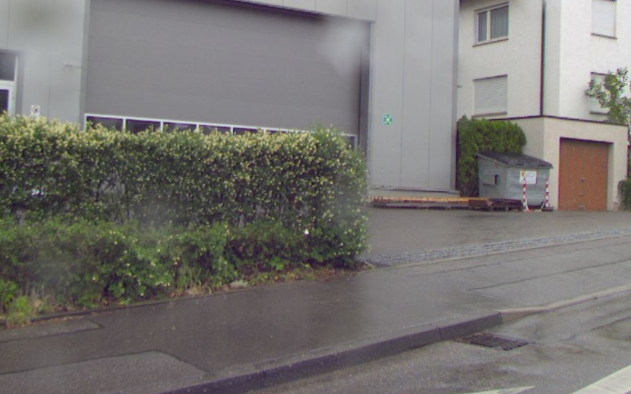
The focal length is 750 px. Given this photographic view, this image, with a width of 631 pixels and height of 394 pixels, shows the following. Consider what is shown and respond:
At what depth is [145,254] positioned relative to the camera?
6.89m

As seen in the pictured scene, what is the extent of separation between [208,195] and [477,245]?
16.6ft

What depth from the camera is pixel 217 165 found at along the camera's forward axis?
8.14 metres

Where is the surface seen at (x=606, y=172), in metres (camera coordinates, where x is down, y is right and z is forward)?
(-0.80, 9.06, 25.07)

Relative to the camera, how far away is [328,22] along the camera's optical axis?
20.7 metres

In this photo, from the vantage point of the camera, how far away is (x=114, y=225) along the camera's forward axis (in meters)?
7.09

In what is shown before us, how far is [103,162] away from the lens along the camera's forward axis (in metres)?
7.57

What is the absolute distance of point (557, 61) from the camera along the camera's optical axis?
90.4 feet

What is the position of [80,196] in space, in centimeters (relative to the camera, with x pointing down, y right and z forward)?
(0, -255, 796)

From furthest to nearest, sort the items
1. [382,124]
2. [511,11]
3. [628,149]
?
[511,11] → [628,149] → [382,124]

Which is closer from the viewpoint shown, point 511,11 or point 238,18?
point 238,18

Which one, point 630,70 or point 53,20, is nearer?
point 53,20

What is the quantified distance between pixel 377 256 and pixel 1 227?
199 inches

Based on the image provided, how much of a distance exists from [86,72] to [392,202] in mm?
8521

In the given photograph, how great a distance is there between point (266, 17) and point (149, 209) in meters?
12.6

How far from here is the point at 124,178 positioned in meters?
7.75

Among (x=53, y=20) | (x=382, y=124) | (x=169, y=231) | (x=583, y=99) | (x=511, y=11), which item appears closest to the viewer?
(x=169, y=231)

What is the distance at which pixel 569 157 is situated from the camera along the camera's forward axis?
79.3ft

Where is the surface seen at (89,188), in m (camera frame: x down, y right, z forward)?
(-0.07, -2.43, 7.91)

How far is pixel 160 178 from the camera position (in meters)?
7.91

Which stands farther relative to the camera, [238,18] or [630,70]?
[630,70]

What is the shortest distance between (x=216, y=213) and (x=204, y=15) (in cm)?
1159

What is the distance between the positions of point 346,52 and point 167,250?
14.7 m
